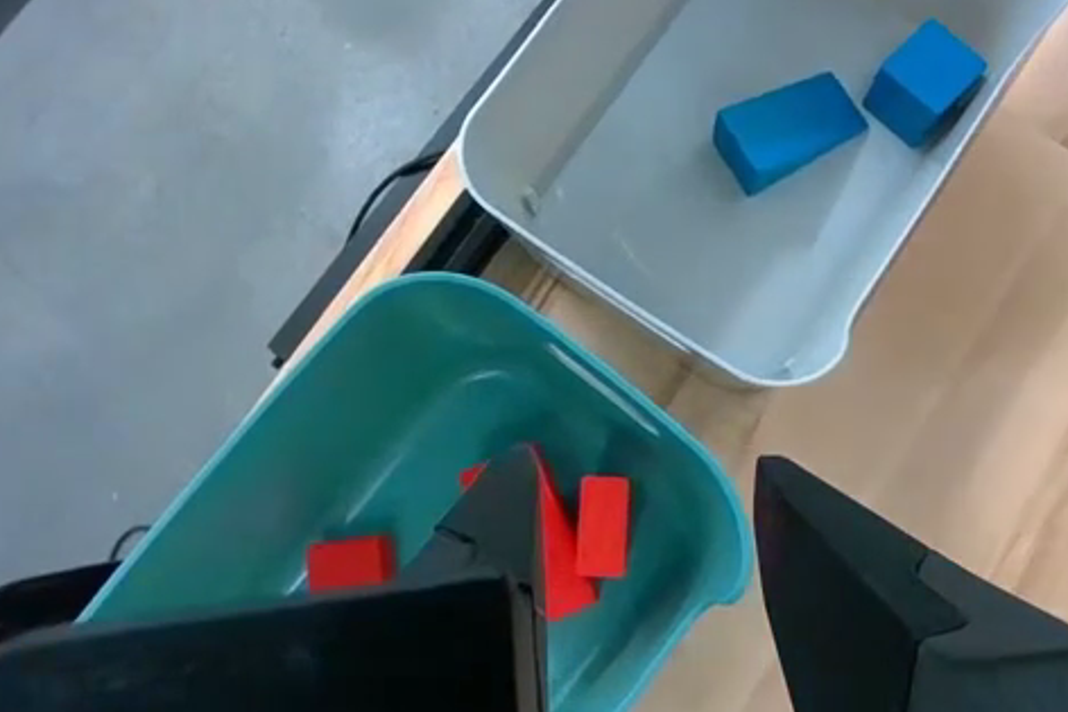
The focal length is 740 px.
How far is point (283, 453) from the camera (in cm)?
24.1
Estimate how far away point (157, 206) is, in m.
1.211
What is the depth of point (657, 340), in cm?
29.5
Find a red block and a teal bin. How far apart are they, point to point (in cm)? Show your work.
Red block: pixel (347, 563), depth ≈ 27.1 cm
Teal bin: pixel (442, 378), depth ≈ 28.8 cm
Gap across the image ≈ 7.6 cm
Depth gap = 28.8 − 27.1 = 1.7 cm
Distance = √(gap across the image² + depth gap²) = √(7.6² + 1.7²) = 7.8 cm
